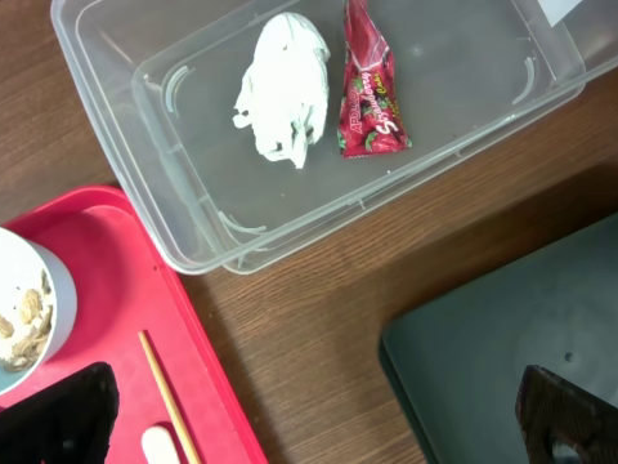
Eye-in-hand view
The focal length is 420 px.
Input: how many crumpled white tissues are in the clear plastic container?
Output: just one
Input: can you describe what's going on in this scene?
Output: a wooden table is seen from above with a clear plastic container holding a crumpled white tissue and a red wrapper. to the left is a pinkish-red tray with a white cup or bowl and a thin wooden stick on it, and a dark flat object sits on the right. the black gripper fingers show at the bottom corners.
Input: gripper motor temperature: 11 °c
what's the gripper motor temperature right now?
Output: 11 °c
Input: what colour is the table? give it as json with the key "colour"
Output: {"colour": "brown"}
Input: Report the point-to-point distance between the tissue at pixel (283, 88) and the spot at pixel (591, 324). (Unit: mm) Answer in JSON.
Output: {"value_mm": 290}
